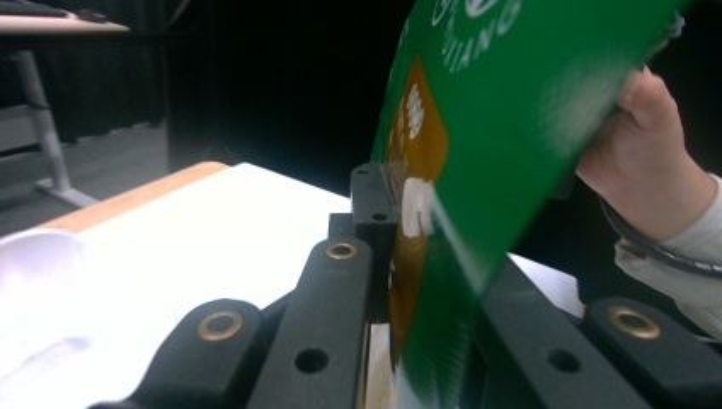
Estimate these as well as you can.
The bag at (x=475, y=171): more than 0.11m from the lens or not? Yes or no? No
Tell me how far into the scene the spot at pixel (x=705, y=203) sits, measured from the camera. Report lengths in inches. 10.4in
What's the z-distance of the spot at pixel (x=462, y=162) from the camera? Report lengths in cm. 6.6cm
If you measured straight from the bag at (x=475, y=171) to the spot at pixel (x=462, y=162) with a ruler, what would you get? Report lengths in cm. 0.4cm
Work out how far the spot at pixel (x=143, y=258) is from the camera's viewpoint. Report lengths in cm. 37.5cm
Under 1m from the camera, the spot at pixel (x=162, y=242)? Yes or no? Yes
